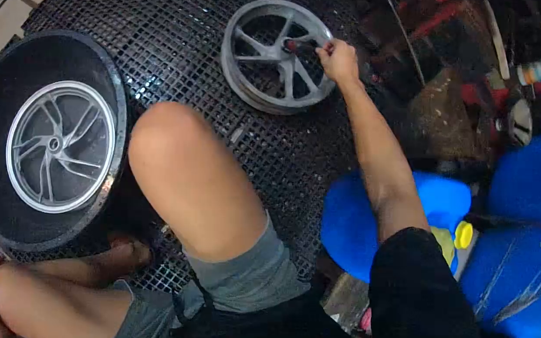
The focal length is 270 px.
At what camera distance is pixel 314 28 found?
29.92 inches

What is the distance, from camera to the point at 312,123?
0.88 metres

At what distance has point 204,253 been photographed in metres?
0.33

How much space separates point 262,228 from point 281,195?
1.621ft

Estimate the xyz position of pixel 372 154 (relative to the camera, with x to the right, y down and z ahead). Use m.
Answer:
(0.160, -0.020, 0.397)

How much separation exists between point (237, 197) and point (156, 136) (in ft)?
0.39

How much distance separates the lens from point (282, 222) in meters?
0.85

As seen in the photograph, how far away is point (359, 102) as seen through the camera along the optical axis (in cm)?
46.4

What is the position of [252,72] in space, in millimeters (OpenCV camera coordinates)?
(-50, -308, 822)

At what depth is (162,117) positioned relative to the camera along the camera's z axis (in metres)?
0.26

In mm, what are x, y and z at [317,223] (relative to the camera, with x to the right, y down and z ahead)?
(158, 180, 875)

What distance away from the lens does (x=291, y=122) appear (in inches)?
33.80

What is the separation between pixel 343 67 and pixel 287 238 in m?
0.55

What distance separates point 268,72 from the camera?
81.0cm

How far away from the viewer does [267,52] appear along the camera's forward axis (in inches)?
28.57
